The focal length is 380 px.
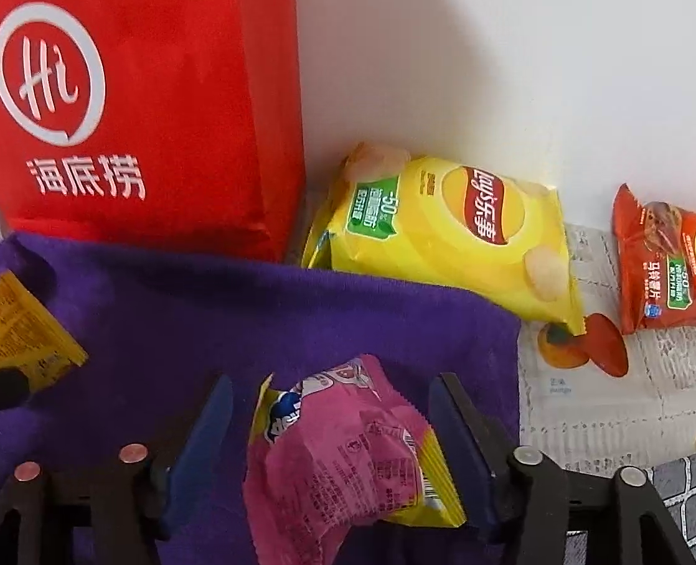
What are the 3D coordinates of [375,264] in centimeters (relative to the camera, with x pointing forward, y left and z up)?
(21.4, -1.6, 1.0)

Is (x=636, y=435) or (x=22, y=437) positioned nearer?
(x=22, y=437)

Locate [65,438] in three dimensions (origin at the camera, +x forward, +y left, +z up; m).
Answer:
(0.163, 0.161, -0.091)

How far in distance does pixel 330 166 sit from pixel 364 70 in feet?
0.272

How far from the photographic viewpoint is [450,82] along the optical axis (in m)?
0.224

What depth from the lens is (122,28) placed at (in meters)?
0.107

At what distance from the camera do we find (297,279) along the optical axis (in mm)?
206

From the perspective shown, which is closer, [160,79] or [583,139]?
[160,79]

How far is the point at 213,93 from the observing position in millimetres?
133

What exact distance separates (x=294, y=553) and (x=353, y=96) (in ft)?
0.841

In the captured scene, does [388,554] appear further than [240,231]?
No

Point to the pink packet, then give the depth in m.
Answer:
(336,473), 0.120 m

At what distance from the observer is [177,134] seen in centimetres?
15.0

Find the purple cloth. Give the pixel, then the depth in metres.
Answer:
(211, 318), 0.214 metres

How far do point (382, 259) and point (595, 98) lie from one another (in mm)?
199

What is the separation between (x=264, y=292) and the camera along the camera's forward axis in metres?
0.210

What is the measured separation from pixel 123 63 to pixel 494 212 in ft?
0.732

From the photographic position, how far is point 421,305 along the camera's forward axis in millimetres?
203

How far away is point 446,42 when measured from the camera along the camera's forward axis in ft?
0.660
